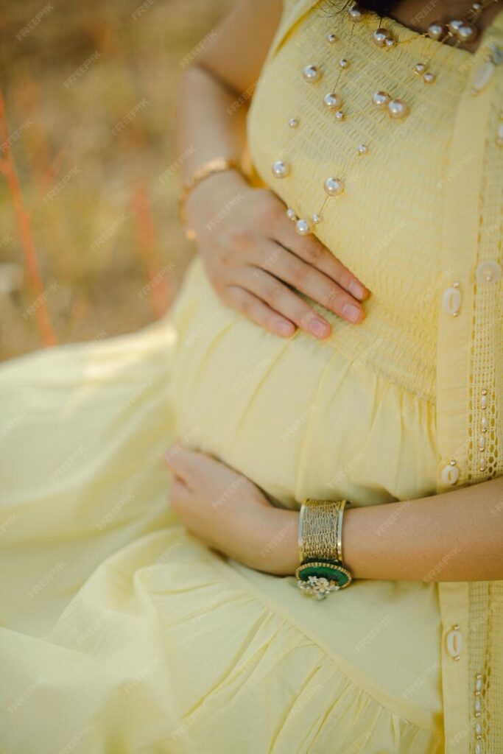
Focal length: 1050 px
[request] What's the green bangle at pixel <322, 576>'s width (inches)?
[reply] 1.4 in
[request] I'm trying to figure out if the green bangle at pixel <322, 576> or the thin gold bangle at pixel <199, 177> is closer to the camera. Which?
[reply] The green bangle
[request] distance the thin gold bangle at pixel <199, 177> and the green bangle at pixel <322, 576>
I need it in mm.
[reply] 342 mm
